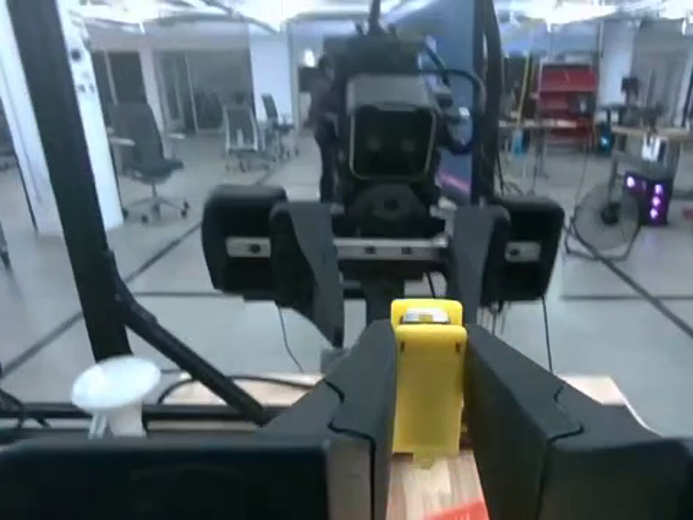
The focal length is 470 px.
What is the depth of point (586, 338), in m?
2.662
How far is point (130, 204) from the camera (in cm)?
476.5
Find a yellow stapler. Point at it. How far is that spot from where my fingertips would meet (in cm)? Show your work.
Where the fingertips would meet: pixel (429, 341), depth ≈ 10.9 cm
Yellow stapler: pixel (426, 367), depth ≈ 10.4 cm
Forward = object depth - fingertip depth = 10.4 - 10.9 = -0.5 cm
Right of the fingertips ≈ -0.1 cm
Down from the fingertips ≈ 0.5 cm
Total distance = √(forward² + right² + down²) = √((-0.5)² + (-0.1)² + 0.5²) = 0.7 cm
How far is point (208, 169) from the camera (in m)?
5.543
